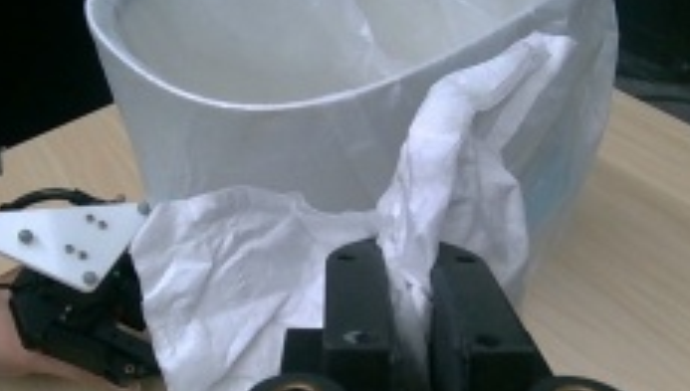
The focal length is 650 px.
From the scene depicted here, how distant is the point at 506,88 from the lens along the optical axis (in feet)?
0.47

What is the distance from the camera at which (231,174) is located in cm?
23.1

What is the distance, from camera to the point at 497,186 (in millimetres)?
129

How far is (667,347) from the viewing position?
1.316 feet

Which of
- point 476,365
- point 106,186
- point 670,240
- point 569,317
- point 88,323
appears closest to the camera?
point 476,365

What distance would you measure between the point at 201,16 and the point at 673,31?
1.63 metres

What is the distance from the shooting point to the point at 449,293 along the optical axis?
8.8 cm

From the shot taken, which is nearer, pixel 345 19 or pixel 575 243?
pixel 345 19

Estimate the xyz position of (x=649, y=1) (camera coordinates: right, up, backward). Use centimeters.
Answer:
(75.9, 48.1, -166.5)

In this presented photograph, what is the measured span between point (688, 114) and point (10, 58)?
156.1 centimetres

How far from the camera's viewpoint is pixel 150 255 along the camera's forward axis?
5.04 inches

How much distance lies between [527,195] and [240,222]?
0.535ft

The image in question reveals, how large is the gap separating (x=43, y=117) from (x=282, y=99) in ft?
3.71

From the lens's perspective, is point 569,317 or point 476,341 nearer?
point 476,341

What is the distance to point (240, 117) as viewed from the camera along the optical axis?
0.21 m

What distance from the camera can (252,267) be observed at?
0.419 ft

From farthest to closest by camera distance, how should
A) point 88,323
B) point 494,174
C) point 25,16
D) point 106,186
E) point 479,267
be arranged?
1. point 25,16
2. point 106,186
3. point 88,323
4. point 494,174
5. point 479,267

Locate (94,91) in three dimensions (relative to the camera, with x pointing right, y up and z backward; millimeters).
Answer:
(-526, 217, -1369)

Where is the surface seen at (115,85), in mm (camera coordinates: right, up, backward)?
(-93, 44, -264)

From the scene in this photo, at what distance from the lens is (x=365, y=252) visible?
0.10 m

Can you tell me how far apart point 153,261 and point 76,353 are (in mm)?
261

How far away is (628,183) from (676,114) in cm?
132.6

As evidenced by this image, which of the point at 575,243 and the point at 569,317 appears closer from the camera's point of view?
the point at 569,317
